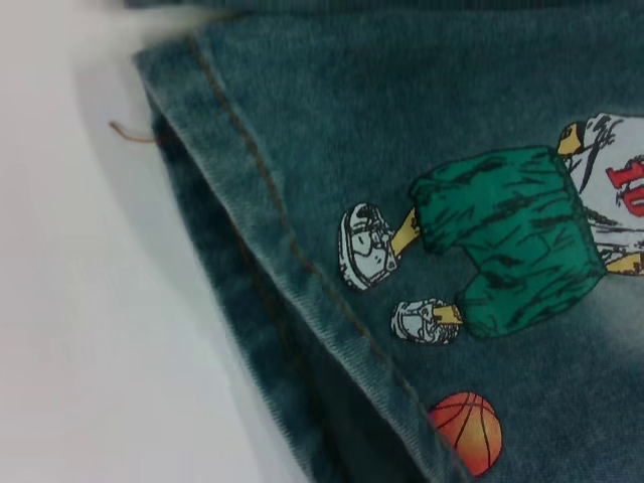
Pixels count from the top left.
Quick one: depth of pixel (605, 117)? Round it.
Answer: I'd say 21 cm.
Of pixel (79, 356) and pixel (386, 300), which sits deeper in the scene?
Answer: It would be pixel (386, 300).
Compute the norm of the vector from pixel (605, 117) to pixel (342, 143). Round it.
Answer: 10 cm
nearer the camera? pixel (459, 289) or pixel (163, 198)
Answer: Should be pixel (163, 198).
